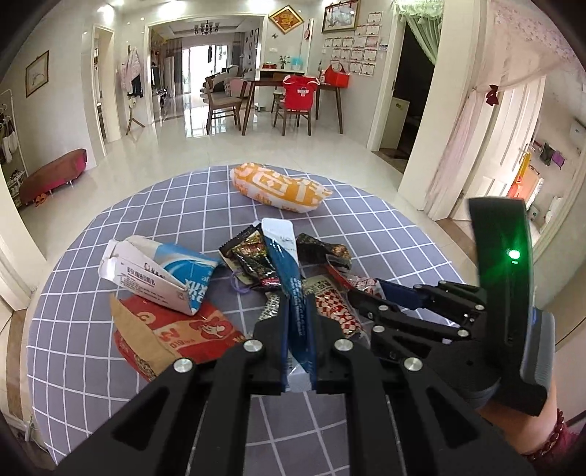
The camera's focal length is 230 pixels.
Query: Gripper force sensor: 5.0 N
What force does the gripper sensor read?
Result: The gripper force sensor reads 5.0 N.
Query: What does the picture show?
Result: A black gripper reaches over a grey checked surface scattered with wrappers and packets, in a bright home with a dining area behind.
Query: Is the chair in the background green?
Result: No, it's red.
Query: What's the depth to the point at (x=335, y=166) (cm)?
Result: Somewhere near 206.6 centimeters.
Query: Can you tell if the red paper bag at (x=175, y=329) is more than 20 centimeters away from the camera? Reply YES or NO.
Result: NO.
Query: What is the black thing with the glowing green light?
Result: Part of a robotic gripper.
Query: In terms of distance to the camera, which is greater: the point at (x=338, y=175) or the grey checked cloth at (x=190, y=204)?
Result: The point at (x=338, y=175) sits farther back.
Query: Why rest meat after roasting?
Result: So it keeps its juices.
